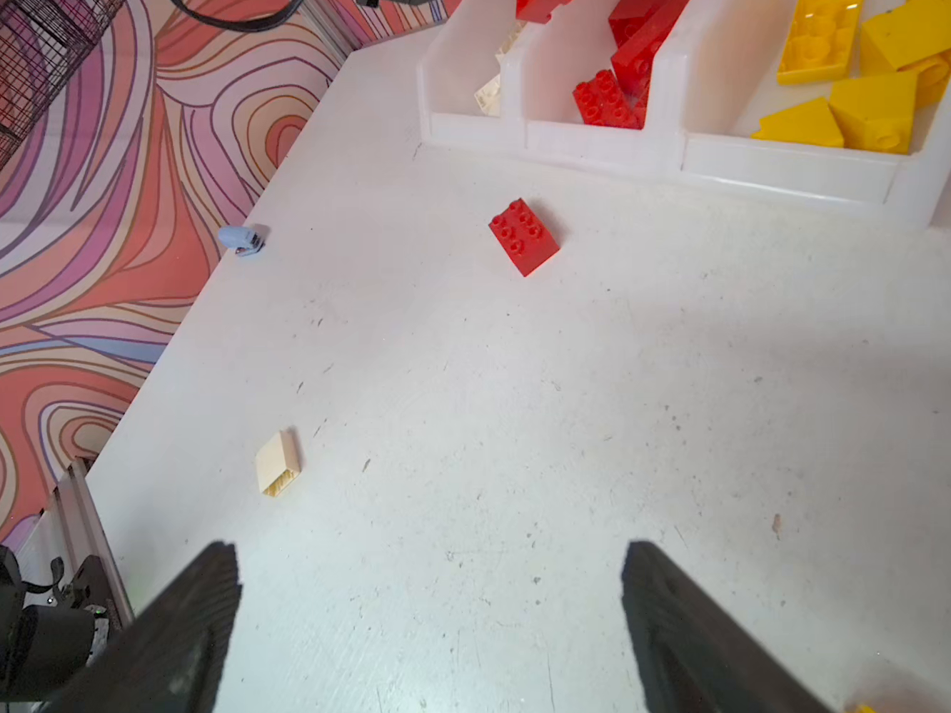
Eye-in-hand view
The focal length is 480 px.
What's the hand-relative offset to the yellow brick at column 819, row 41? Answer: 22.5 cm to the right / 8.7 cm up / 24.8 cm forward
